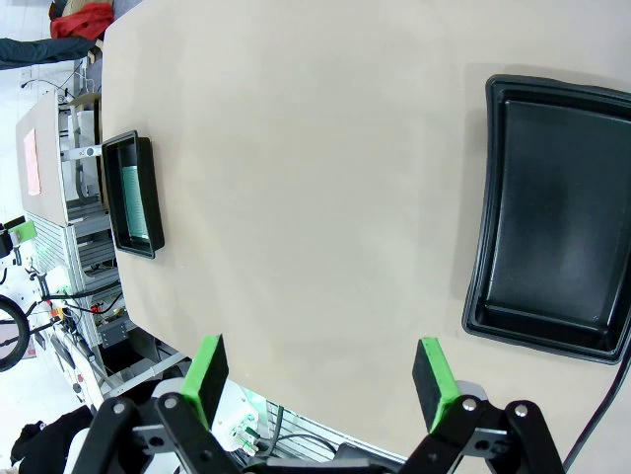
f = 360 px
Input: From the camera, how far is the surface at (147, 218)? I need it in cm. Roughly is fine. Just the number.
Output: 47
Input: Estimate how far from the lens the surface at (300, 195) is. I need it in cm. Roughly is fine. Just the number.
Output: 35
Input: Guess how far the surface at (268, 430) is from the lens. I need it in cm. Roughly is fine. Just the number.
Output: 71
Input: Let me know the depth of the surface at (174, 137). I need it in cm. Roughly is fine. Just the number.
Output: 44
